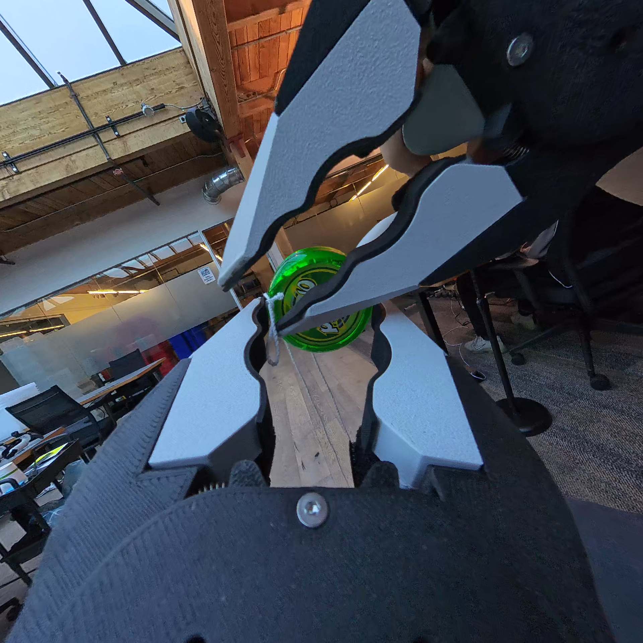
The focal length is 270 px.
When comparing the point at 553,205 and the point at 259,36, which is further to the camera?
the point at 259,36

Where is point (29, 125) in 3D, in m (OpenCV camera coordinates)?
(-3.339, -2.246, 3.089)

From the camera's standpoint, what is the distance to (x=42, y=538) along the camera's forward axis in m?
1.207

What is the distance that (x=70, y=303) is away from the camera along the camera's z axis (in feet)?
14.977

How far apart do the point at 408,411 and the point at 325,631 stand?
4.6 centimetres

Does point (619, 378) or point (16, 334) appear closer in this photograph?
point (619, 378)

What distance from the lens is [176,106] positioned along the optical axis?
10.912ft

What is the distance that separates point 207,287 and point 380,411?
17.517ft

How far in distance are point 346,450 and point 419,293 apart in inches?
40.41

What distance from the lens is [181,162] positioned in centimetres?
451.0

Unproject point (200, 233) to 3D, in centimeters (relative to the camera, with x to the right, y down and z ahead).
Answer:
(-213.2, -154.2, 475.1)

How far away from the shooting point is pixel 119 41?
3.131 metres

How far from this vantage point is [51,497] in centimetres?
212.7

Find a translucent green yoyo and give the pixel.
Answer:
(313, 278)

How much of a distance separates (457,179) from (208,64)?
3237 millimetres

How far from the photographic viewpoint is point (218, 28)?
6.664 ft

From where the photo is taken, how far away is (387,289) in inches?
4.04

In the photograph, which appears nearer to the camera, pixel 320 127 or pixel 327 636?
pixel 327 636
